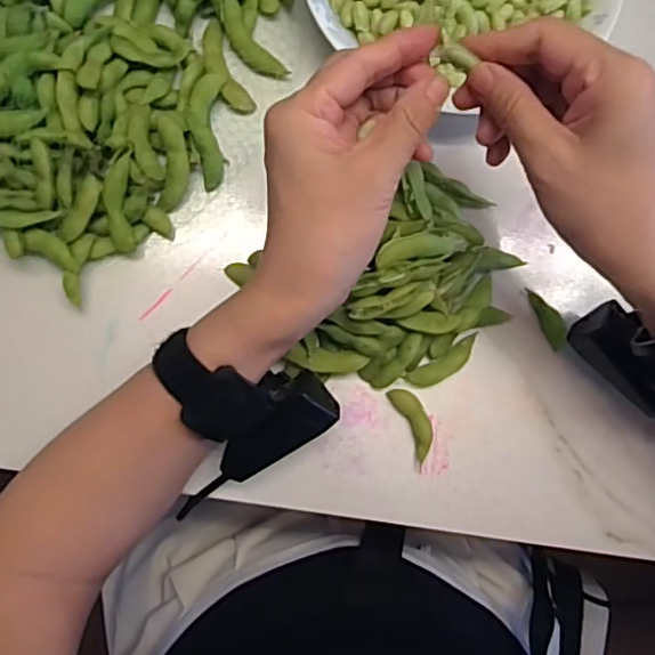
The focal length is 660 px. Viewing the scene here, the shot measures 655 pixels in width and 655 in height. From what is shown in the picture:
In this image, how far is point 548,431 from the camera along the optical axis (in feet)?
1.356

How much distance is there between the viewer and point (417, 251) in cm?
37.1

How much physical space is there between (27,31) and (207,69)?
10.2 cm

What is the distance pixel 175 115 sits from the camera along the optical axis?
0.397 metres

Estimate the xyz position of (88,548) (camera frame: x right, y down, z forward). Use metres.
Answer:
(-0.120, 0.110, 0.329)

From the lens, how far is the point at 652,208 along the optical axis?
28.2 cm

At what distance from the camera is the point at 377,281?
0.367 m

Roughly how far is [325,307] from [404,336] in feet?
0.342

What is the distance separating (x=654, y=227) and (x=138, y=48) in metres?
0.307

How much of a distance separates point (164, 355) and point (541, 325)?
23.4 cm

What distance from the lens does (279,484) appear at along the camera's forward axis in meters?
0.400

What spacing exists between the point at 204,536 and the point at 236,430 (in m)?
0.264

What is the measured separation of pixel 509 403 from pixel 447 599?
182mm

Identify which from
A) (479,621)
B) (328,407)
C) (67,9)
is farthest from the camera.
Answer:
(479,621)

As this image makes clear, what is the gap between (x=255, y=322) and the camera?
0.301 m

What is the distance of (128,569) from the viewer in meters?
0.586

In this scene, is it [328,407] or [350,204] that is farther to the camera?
[328,407]

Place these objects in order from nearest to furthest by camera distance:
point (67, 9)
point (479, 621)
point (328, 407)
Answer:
1. point (328, 407)
2. point (67, 9)
3. point (479, 621)

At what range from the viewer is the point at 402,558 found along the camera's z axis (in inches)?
19.76

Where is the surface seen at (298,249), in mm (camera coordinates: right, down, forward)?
(-13, -35, 291)

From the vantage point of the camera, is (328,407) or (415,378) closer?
(328,407)

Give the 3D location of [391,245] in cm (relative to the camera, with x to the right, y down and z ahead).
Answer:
(3.6, -4.5, 36.5)

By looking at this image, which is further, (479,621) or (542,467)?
(479,621)
